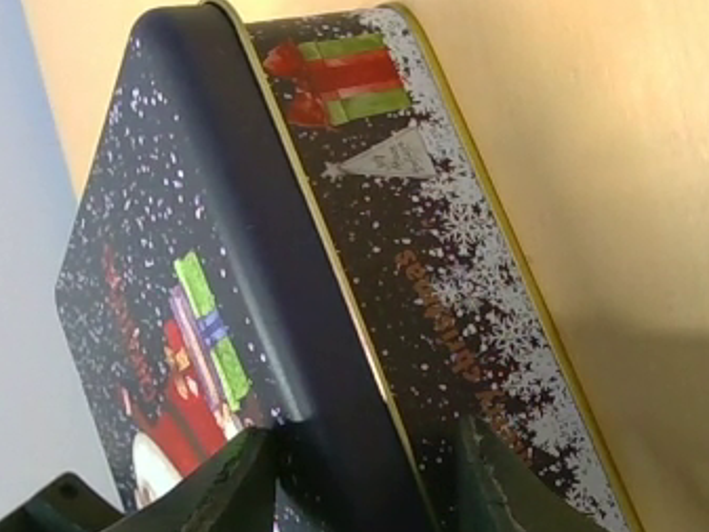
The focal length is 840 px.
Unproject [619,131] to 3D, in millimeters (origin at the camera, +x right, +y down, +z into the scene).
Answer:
(43, -22, 135)

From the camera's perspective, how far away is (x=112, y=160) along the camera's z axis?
0.183 meters

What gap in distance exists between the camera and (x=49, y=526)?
1.081 ft

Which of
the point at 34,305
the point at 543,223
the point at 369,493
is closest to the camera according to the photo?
the point at 369,493

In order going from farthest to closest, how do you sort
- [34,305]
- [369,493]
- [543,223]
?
[34,305], [543,223], [369,493]

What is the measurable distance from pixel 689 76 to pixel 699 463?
0.063 m

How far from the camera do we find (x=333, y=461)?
134 mm

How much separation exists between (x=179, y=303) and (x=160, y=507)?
74 mm

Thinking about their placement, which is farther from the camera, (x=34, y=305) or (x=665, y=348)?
(x=34, y=305)

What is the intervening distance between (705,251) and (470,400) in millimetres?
50

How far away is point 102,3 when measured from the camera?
426mm

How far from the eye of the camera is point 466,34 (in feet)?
0.542

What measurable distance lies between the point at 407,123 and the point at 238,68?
36 mm

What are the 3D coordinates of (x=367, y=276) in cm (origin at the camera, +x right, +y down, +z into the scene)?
(0.2, 0.2, 15.3)

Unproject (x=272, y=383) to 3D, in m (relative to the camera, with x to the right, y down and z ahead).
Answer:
(-0.014, 0.020, 0.142)

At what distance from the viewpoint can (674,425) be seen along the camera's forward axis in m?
0.138

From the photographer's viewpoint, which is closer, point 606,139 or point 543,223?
point 606,139

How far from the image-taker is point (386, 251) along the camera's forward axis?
156 mm

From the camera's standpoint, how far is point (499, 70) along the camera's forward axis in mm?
159

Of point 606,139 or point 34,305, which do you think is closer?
point 606,139

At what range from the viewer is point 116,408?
0.793 ft

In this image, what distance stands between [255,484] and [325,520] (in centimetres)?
2.2

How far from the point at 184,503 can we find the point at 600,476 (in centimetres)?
8.7
